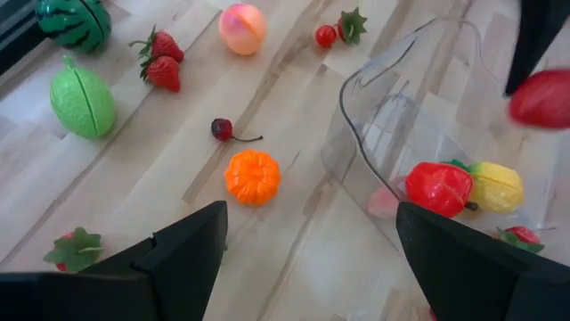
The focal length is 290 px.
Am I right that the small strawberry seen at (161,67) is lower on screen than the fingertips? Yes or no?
No.
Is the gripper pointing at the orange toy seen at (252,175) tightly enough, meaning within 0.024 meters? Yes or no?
No
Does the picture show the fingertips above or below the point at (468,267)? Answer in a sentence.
The fingertips appear above the point at (468,267) in the picture.
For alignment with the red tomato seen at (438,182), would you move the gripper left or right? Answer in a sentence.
In this image, the red tomato seen at (438,182) sits on the gripper's right.
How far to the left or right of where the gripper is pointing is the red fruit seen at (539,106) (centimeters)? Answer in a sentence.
The left/right displacement of the red fruit seen at (539,106) relative to the tool tip is 15.0 centimeters to the right.
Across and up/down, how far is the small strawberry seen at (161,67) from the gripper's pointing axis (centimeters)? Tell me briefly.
Go 13.8 centimeters to the left and 4.8 centimeters up.
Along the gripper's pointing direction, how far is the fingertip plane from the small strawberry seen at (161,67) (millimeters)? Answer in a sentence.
The forward distance from the fingertips along the gripper's pointing direction to the small strawberry seen at (161,67) is 209 millimeters.
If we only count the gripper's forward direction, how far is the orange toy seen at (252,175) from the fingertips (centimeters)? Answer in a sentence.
Along the gripper's pointing direction, the orange toy seen at (252,175) lies ahead of the fingertips by 14.2 centimeters.
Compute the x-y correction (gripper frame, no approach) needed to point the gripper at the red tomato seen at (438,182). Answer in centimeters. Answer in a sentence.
It's 13.0 centimeters to the right and 5.2 centimeters down in the gripper's frame.
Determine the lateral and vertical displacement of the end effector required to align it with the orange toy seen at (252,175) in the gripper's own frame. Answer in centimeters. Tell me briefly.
Shift 4.2 centimeters to the left and 4.2 centimeters down.
